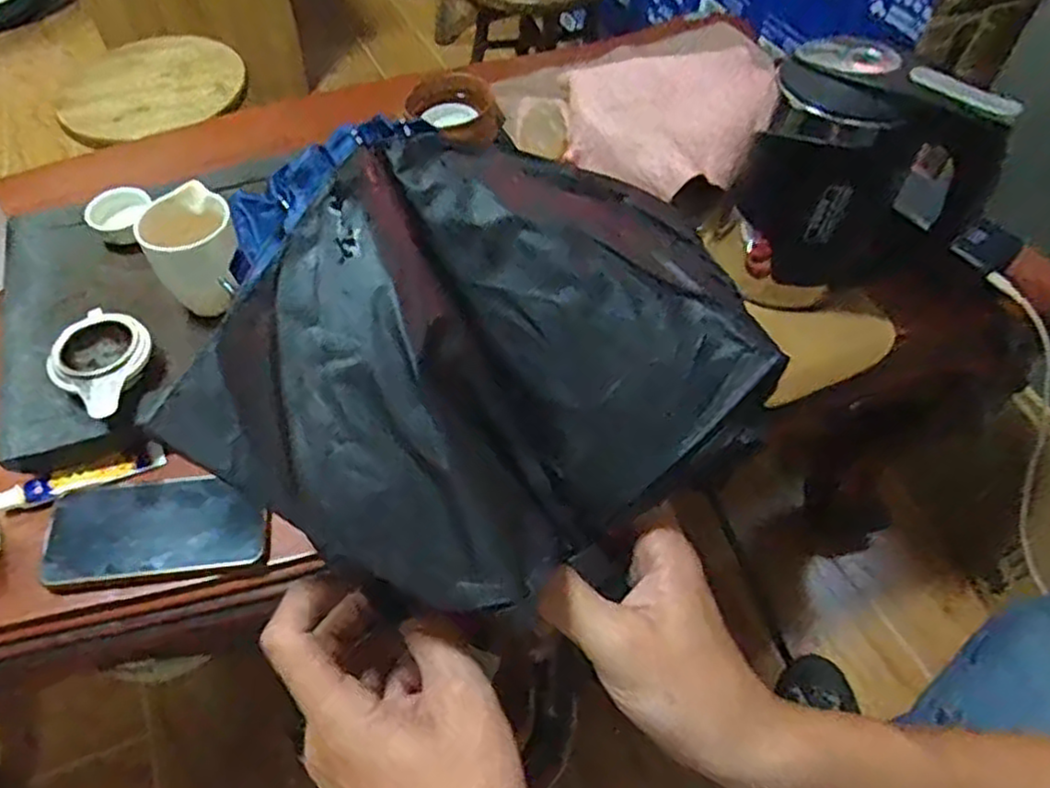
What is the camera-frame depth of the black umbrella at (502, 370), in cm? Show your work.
Edges: (627, 183), (327, 561)
Physical size across the view: about 21.1 cm
Size in the image = sqrt((627 - 327)^2 + (561 - 183)^2) = 483 px
Focal length: about 720 px
Distance from the camera = focal length * physical size / size in the image = 720 * 21.1 / 483 = 31.5 cm
